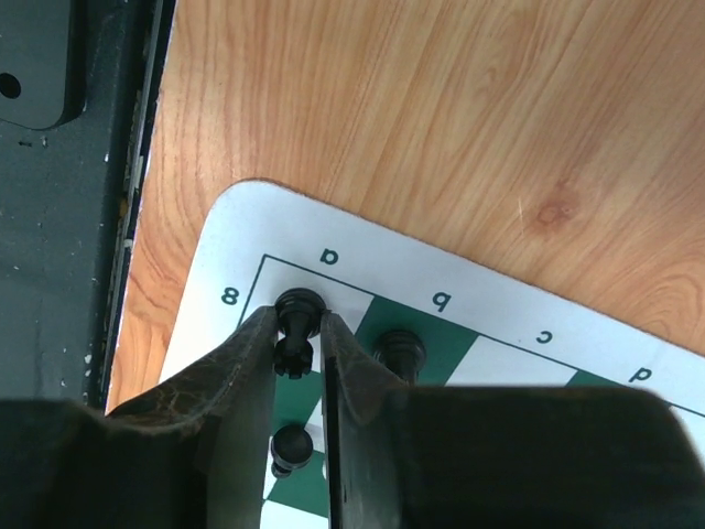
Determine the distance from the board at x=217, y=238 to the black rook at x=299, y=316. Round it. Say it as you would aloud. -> three centimetres
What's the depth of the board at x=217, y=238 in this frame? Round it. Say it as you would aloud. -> fourteen centimetres
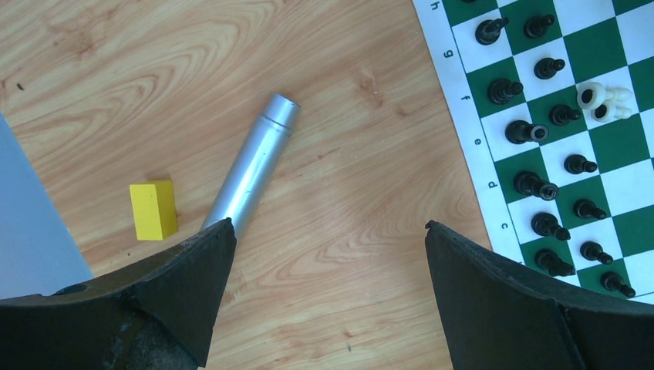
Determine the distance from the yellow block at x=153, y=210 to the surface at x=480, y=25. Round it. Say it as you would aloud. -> thirty centimetres
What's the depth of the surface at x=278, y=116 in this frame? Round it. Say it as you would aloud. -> twenty-six centimetres
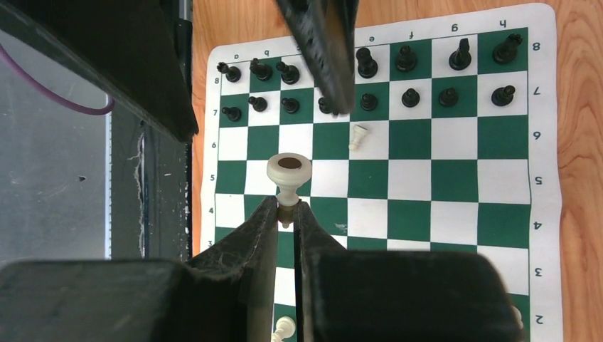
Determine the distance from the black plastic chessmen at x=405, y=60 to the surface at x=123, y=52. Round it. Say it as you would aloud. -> twenty-three centimetres
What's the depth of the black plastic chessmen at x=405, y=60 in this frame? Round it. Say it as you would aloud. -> twenty-seven centimetres
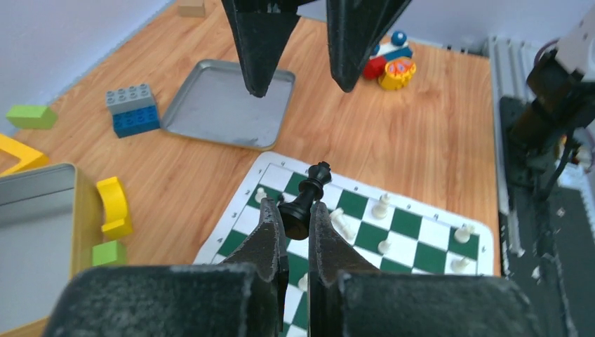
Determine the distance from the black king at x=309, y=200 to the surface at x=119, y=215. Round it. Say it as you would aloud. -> thirty-three centimetres
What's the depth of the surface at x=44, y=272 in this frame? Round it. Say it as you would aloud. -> thirty-four centimetres
